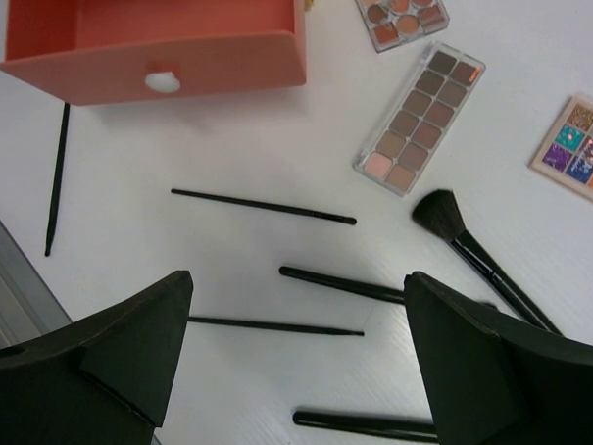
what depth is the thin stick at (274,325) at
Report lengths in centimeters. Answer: 31.6 cm
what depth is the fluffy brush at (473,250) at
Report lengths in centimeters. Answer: 29.5 cm
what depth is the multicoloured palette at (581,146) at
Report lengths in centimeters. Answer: 29.9 cm
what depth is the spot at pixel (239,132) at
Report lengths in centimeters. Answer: 34.9 cm
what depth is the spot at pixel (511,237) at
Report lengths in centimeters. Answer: 29.8 cm
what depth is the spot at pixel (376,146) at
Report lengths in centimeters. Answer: 32.5 cm
